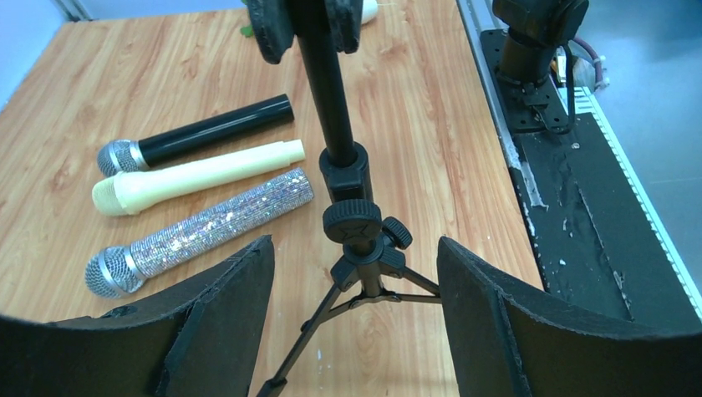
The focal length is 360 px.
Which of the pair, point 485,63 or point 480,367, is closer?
point 480,367

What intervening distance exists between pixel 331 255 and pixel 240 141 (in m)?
0.203

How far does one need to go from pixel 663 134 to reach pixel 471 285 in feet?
1.507

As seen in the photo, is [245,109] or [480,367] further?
[245,109]

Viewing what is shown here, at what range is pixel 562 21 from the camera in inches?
14.58

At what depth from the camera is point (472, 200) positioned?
0.392m

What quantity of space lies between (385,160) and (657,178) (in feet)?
0.969

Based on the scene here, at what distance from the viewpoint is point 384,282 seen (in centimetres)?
35.0

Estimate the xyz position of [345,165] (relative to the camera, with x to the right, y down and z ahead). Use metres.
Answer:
(-0.002, -0.012, 0.135)

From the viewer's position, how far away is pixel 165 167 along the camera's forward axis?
1.462ft

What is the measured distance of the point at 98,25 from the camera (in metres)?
0.654

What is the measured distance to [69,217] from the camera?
428mm

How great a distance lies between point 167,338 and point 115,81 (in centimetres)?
63.1

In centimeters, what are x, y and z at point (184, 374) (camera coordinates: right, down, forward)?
(-3.2, 3.4, 7.0)

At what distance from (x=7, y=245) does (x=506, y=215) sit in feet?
1.826

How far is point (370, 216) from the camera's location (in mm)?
142

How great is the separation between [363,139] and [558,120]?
23.6 cm

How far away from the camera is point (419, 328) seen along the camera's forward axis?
1.067ft

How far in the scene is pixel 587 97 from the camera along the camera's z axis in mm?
453

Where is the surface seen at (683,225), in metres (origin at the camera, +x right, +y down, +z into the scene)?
(0.331, 0.027, 0.349)

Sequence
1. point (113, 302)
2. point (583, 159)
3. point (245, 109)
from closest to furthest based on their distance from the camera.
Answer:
point (113, 302)
point (583, 159)
point (245, 109)

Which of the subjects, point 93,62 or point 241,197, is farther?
point 93,62

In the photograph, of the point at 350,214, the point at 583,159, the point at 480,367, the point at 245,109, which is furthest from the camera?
the point at 245,109
